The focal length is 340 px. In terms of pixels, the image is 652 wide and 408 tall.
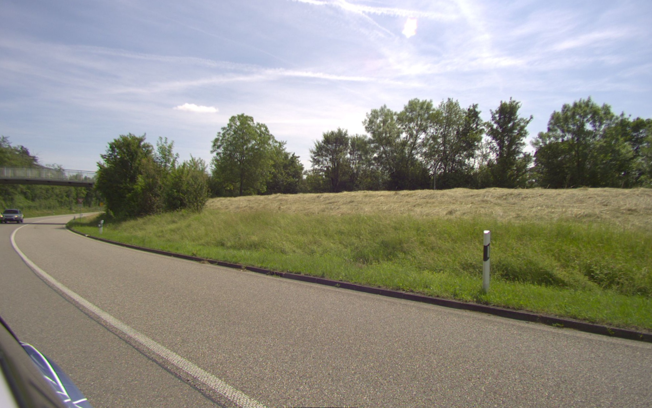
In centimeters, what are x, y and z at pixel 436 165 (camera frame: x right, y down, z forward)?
(1210, -376, 3532)

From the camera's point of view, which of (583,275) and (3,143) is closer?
(583,275)

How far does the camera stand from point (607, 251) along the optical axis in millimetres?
6760

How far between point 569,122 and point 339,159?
28195mm

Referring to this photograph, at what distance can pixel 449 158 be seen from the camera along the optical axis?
35555 mm

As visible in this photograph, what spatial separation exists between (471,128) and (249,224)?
29.6 metres

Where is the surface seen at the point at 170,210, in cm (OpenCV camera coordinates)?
(-1196, 57, 2701)

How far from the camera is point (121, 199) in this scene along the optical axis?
35.1m

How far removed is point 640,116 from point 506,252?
175 ft

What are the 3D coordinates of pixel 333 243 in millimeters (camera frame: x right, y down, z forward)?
(408, 1301, 11134)

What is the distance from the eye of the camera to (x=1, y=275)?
806 cm

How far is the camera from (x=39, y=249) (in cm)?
1395

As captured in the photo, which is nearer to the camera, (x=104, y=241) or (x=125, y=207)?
(x=104, y=241)

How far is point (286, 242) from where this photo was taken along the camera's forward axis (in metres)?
11.7

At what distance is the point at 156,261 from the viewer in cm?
1058

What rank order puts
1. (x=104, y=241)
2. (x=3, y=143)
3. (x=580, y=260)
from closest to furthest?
1. (x=580, y=260)
2. (x=104, y=241)
3. (x=3, y=143)

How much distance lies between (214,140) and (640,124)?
52.8 metres

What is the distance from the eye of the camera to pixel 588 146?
29.4 m

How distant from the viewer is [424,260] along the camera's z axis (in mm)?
8310

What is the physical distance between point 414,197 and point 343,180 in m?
32.0

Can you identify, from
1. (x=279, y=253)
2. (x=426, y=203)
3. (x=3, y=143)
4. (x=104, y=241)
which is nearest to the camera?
(x=279, y=253)

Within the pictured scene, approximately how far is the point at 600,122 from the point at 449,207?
28.5 meters

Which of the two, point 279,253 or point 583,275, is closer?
point 583,275
